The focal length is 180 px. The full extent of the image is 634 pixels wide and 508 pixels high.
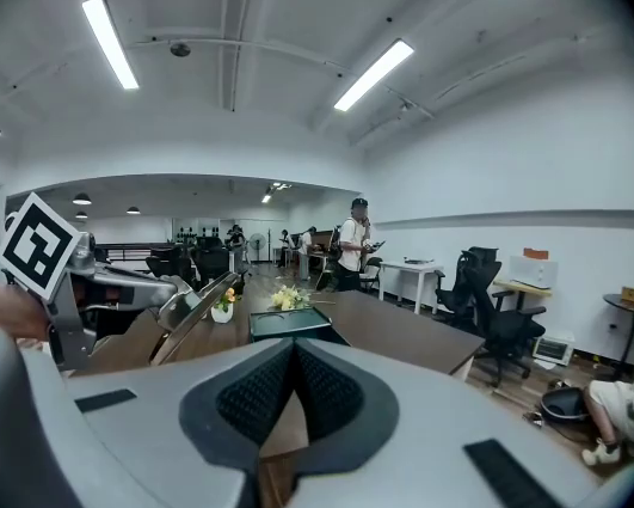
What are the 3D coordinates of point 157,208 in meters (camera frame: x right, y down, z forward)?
(-4.014, -1.150, 3.460)

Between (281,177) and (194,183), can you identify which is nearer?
(281,177)

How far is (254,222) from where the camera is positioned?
4.97 metres

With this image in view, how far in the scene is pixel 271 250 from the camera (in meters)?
5.29

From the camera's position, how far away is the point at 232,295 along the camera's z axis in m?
0.63

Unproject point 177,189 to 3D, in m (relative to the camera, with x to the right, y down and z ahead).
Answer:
(-3.507, -1.644, 3.622)

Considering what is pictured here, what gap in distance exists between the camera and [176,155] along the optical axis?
2.14 metres

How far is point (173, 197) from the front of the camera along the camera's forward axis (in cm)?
361.6

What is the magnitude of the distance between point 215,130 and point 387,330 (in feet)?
11.37

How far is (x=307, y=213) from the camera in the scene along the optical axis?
5566 mm

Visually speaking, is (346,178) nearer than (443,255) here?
No

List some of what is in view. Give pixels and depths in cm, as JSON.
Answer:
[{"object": "container", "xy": [290, 323], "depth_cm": 53.0}]

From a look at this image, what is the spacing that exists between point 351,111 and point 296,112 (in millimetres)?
978

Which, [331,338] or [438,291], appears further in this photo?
[438,291]

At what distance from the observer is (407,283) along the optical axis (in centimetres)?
298.5

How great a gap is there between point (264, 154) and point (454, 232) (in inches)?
124.38

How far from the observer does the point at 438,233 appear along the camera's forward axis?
2424 mm

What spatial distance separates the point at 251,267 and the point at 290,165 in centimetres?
345.7
